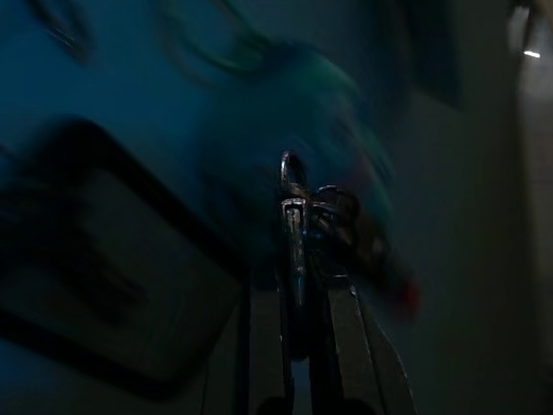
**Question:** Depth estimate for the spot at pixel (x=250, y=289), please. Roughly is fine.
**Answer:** About 87 mm.

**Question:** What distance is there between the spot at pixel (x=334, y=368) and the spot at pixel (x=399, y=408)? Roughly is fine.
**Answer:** Roughly 12 mm in a straight line.

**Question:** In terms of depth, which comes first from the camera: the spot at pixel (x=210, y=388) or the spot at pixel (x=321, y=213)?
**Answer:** The spot at pixel (x=210, y=388), by the look of it.

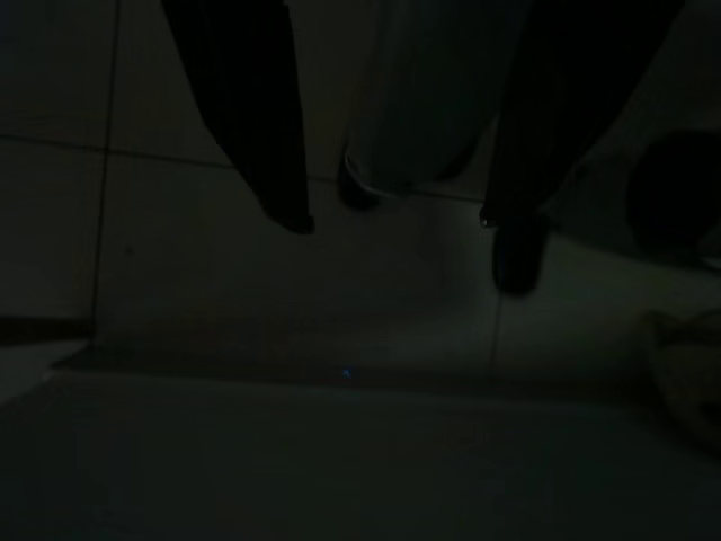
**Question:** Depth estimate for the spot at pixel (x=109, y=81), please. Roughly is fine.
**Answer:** About 593 mm.

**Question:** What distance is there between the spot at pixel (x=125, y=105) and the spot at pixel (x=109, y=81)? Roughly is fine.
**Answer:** Roughly 36 mm in a straight line.

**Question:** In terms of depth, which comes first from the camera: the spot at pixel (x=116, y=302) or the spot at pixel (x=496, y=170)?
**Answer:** The spot at pixel (x=496, y=170), by the look of it.

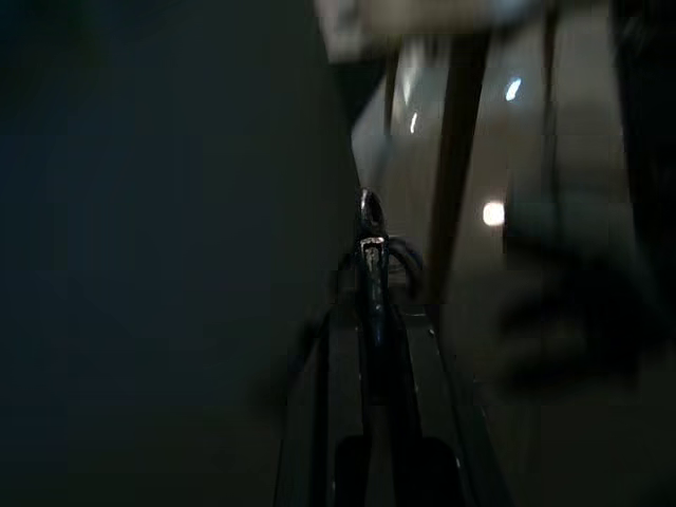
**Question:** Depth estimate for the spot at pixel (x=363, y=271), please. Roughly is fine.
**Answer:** About 108 mm.

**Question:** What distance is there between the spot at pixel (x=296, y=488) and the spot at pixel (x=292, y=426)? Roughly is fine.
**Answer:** Roughly 10 mm in a straight line.

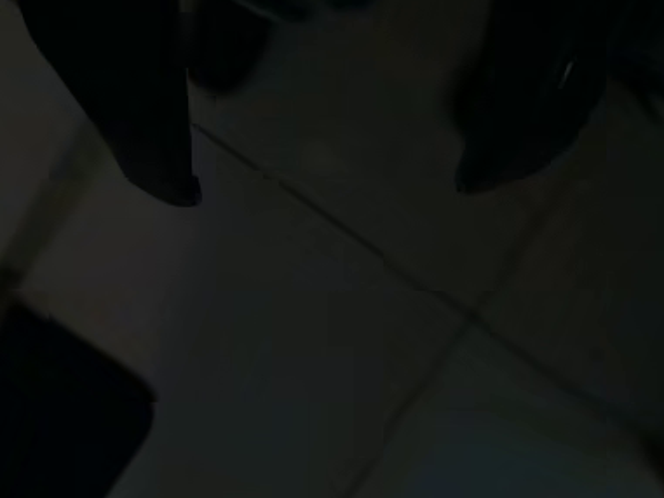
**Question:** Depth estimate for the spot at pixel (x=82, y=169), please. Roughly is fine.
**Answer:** About 634 mm.

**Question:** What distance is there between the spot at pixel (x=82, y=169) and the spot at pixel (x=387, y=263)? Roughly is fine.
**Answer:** Roughly 303 mm in a straight line.

